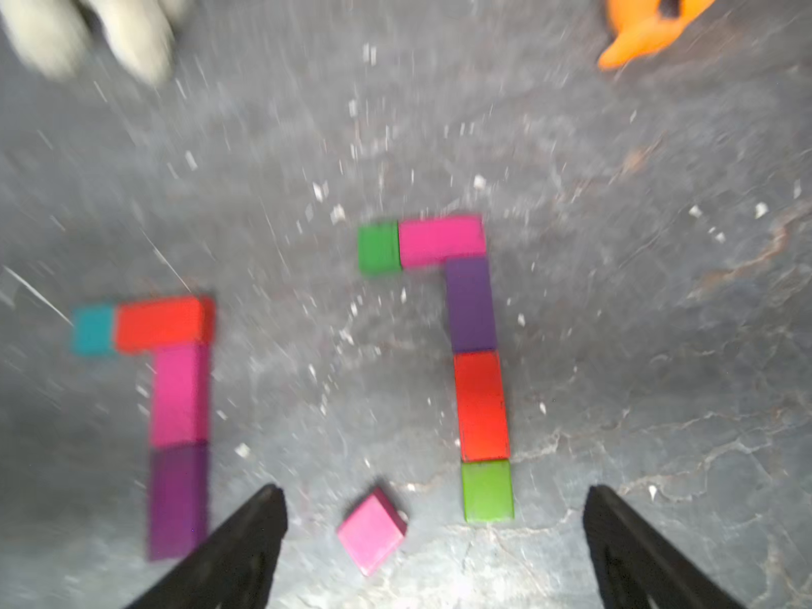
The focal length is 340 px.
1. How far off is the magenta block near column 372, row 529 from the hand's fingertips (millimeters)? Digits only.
136
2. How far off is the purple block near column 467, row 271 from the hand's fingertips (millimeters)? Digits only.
156
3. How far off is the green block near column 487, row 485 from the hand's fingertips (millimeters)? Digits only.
124
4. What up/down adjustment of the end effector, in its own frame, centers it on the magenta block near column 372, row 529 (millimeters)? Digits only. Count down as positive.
114
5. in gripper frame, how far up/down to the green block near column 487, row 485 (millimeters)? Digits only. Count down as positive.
94
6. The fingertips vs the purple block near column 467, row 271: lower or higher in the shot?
lower
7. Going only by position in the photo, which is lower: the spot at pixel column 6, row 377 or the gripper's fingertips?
the gripper's fingertips
